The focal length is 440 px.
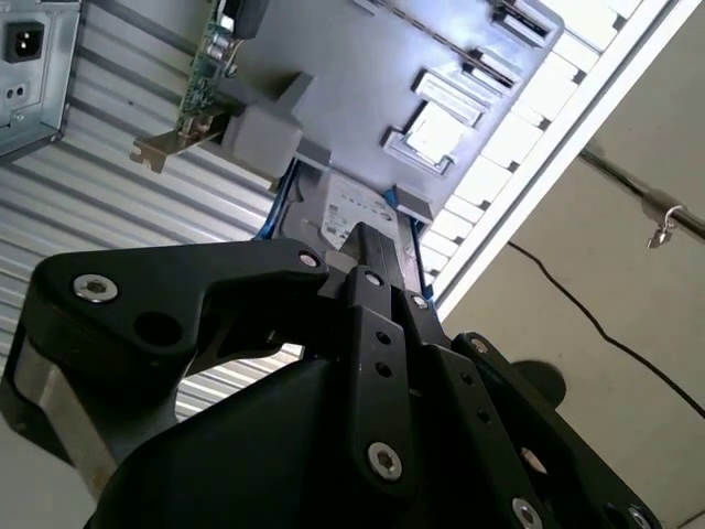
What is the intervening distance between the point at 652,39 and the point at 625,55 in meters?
0.018

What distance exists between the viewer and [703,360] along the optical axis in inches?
61.16

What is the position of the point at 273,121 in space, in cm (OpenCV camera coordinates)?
(-3.6, -6.7, 20.4)

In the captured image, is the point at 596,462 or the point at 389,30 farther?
the point at 389,30

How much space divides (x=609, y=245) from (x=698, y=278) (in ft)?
1.133

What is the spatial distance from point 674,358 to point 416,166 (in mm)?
1686

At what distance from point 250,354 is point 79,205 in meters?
0.361

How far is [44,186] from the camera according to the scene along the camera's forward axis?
0.373m

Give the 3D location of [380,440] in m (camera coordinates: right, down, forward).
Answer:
(0.004, 0.027, 0.066)

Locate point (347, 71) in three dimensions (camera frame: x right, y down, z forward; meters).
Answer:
(-0.003, -0.140, 0.316)

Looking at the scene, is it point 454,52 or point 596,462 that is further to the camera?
point 454,52

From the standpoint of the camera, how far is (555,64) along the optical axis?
32.0 cm

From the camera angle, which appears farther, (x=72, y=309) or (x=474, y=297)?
(x=474, y=297)

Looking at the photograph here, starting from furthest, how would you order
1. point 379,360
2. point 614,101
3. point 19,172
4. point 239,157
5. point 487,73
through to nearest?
point 19,172 → point 614,101 → point 487,73 → point 239,157 → point 379,360

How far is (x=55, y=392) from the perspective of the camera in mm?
68

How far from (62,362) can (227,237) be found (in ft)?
1.123

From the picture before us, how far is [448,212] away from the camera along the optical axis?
1.258 feet

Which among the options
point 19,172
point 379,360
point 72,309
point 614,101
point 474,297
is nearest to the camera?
point 72,309

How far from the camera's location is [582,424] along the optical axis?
173.0cm

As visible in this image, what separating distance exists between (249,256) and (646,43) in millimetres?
355

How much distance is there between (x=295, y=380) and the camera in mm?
79

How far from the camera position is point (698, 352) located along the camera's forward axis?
1.531 m

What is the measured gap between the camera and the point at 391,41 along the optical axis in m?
0.306
